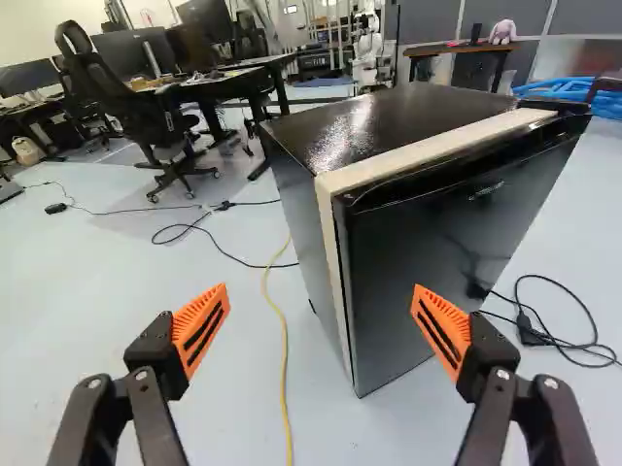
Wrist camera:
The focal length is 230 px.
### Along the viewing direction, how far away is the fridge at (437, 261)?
42.7 cm

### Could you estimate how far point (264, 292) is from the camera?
115.1 cm

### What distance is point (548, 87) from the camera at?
246.7 cm

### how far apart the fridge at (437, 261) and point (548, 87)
354.0 cm

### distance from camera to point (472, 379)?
11.2 cm

